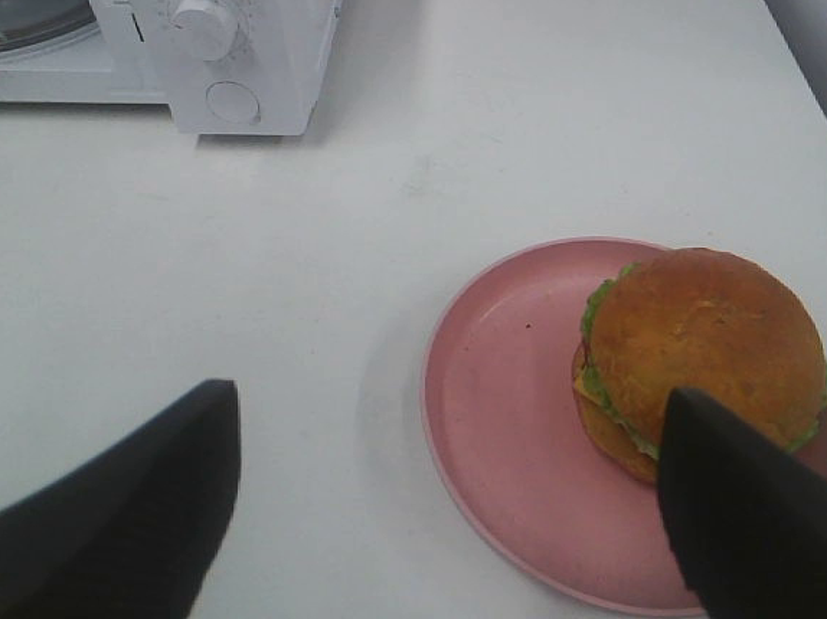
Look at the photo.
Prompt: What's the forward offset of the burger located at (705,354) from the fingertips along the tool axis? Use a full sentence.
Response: Along the tool axis, the burger located at (705,354) sits beyond the tool tip by 0.158 metres.

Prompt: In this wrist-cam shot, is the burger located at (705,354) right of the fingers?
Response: Yes.

